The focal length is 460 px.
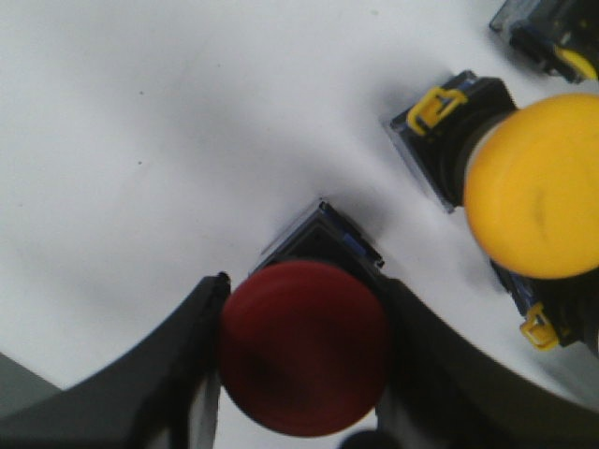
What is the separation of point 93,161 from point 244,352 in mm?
95

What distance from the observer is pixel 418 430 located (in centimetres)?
8.7

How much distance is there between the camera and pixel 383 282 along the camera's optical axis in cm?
12.2

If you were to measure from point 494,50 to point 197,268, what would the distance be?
128 millimetres

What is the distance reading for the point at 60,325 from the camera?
174 millimetres

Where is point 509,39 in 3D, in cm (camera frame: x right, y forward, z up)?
(6.6, 14.5, 5.2)

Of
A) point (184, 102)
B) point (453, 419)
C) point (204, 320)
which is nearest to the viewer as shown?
point (453, 419)

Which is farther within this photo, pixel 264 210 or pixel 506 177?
pixel 264 210

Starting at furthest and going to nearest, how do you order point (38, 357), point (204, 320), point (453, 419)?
point (38, 357)
point (204, 320)
point (453, 419)

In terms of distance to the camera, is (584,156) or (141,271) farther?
(141,271)

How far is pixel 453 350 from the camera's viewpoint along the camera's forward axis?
8.5 centimetres

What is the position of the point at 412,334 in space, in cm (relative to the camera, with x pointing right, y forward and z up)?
(2.3, 9.4, -2.7)

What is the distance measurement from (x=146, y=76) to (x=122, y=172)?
0.111 ft

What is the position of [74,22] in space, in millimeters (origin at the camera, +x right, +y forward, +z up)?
(-71, 145, 57)

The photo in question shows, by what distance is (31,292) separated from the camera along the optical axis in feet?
0.555

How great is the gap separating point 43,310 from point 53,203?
42 millimetres

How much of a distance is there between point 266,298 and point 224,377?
0.81 inches

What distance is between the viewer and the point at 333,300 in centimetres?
9.8

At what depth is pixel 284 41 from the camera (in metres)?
0.150

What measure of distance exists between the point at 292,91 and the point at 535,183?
0.286 ft

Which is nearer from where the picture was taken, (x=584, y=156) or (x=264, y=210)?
(x=584, y=156)

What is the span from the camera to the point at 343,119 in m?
0.158

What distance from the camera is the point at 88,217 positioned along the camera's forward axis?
163 millimetres
